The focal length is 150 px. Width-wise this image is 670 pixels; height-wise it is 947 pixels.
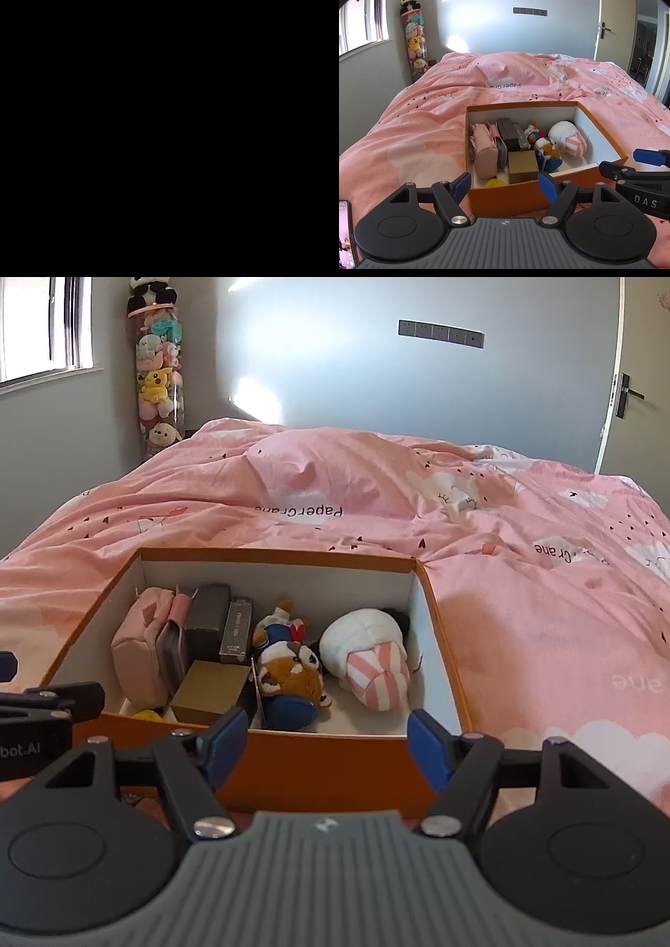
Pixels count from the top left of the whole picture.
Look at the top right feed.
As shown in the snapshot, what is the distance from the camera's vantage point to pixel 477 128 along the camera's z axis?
303 mm

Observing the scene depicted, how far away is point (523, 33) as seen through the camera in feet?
4.316

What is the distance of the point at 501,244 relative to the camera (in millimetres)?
46

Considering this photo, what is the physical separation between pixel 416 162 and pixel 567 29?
1700 millimetres

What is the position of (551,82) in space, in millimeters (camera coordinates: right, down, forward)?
(185, -235, 588)

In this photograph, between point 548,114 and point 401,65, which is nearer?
point 548,114

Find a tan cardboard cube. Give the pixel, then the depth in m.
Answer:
(522, 165), 0.265 m

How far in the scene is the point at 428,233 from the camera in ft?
0.155

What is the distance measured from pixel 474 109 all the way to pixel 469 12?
1.581 m

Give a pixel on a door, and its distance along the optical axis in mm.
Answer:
(614, 31), 1054 mm

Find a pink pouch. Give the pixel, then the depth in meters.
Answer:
(485, 153), 0.259 meters

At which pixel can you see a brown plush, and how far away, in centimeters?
[548, 149], 29.0 centimeters

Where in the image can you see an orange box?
[525,104]

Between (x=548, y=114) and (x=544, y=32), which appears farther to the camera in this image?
(x=544, y=32)

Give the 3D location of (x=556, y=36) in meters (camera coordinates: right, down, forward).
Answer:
(0.521, -1.058, 1.273)

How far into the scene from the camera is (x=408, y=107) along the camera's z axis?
43.0 centimetres

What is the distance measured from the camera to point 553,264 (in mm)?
36

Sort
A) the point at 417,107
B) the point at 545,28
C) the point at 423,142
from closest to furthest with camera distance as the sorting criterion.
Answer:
the point at 423,142, the point at 417,107, the point at 545,28

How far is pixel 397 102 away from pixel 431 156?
0.380 meters

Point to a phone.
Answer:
(345, 227)

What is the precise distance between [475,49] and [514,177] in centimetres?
167.3

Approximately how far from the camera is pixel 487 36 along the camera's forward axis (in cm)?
138.3

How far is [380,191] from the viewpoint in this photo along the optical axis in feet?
0.507
